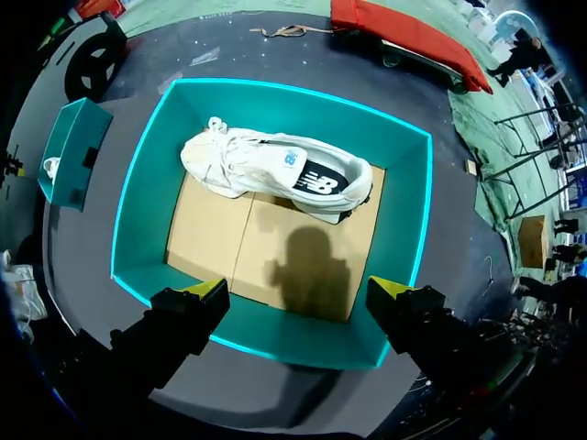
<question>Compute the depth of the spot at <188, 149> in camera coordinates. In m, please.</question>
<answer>Roughly 0.256 meters.</answer>
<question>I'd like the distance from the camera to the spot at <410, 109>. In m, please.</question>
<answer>Roughly 1.198 meters.</answer>
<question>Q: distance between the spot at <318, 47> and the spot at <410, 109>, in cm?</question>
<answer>Roughly 92.8 centimeters.</answer>
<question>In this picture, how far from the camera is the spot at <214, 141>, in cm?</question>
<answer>Roughly 24.4 centimeters.</answer>
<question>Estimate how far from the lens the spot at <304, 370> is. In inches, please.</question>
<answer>Roughly 11.2 inches.</answer>
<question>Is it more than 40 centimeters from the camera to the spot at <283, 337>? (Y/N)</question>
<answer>N.</answer>
